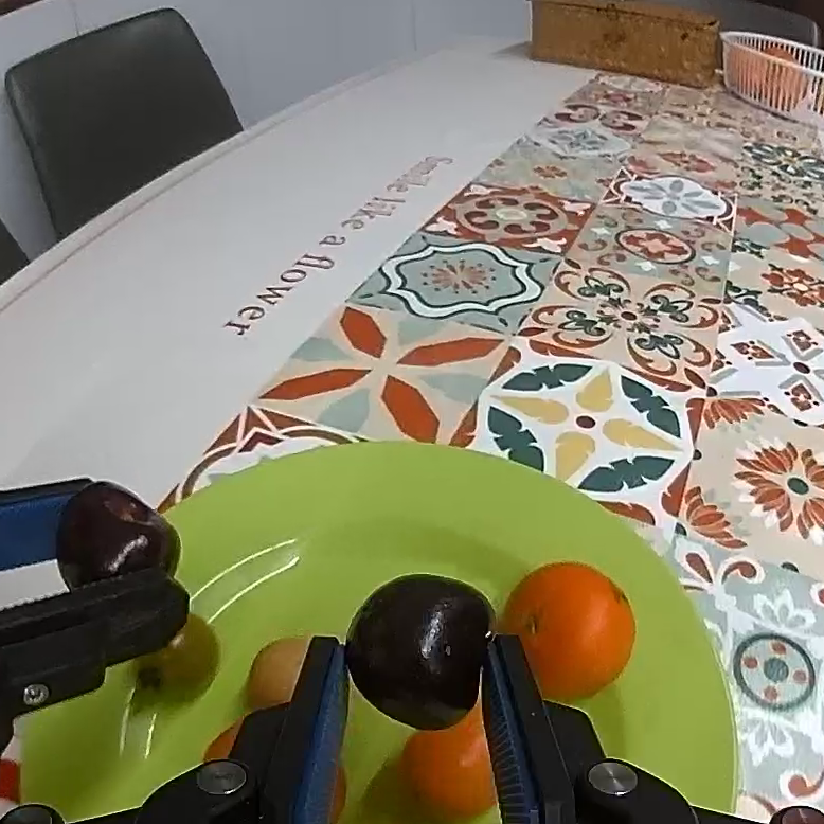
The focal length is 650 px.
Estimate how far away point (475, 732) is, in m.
0.16
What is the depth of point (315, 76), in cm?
131.4
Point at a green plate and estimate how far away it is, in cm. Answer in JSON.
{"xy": [290, 541], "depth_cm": 23.2}
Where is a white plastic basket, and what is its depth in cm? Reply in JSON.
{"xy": [803, 82], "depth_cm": 56.9}
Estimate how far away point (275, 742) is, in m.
0.09
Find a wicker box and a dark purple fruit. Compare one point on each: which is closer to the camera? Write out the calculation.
Wicker box: pixel (573, 30), depth ≈ 71.6 cm
Dark purple fruit: pixel (419, 631), depth ≈ 11.4 cm
Compare the depths: 11.4 < 71.6
Answer: dark purple fruit
